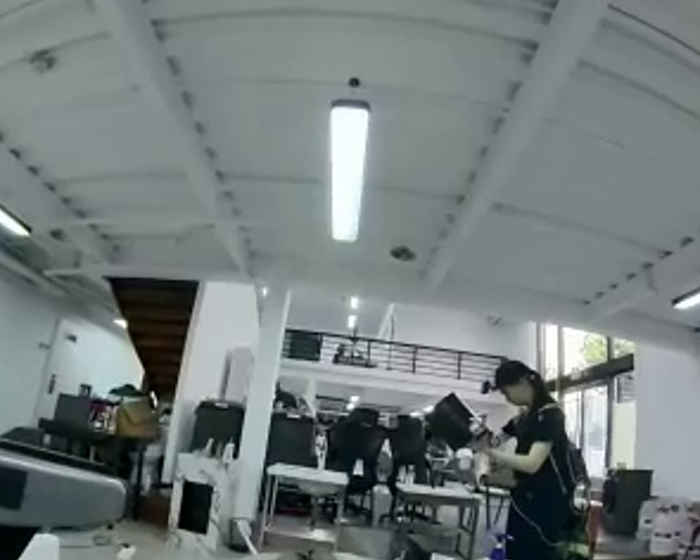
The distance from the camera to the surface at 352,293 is 4.04 m.
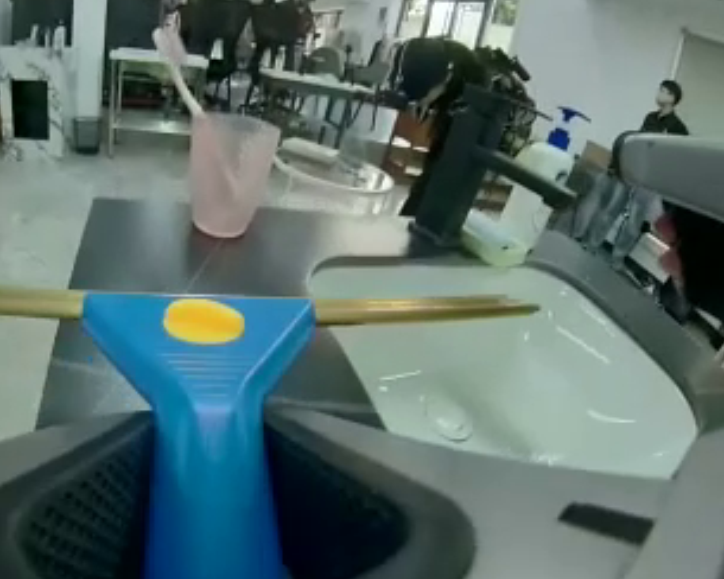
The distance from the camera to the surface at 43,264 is 1.18 m.
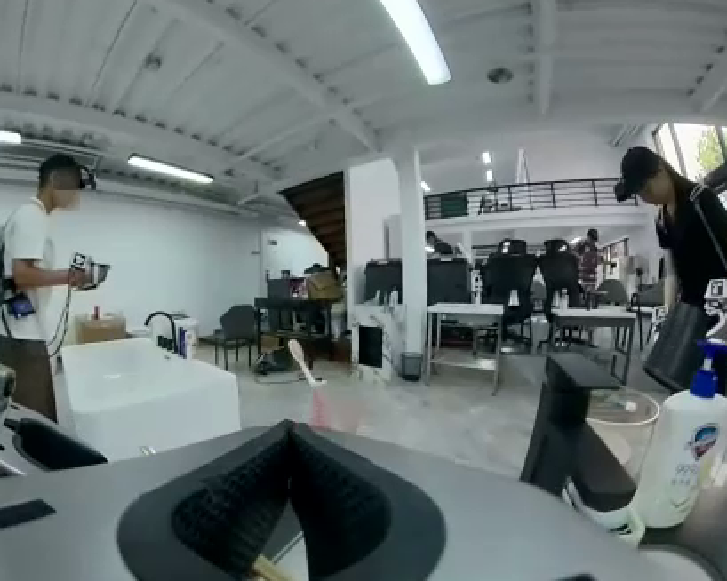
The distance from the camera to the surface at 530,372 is 2.96 m.
